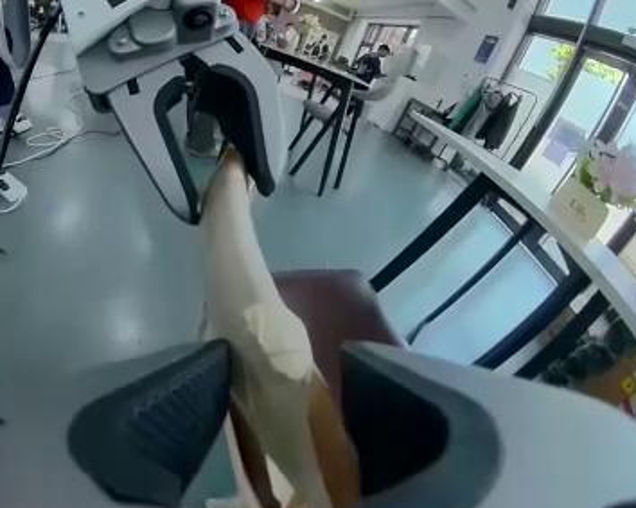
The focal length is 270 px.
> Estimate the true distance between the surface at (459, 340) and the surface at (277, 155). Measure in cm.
That's roughly 138.7 centimetres.
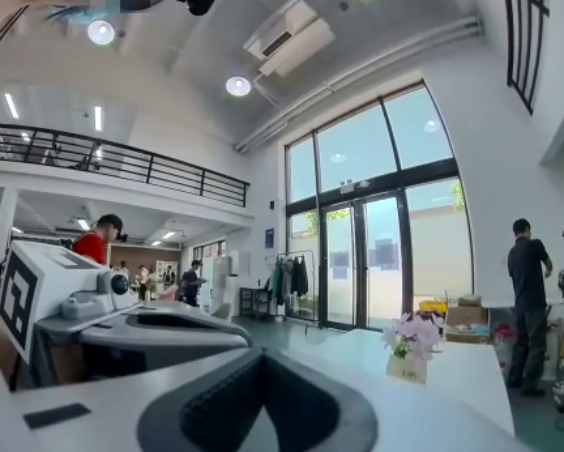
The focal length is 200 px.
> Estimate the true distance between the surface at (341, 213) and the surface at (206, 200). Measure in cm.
That's roughly 292.6 centimetres.
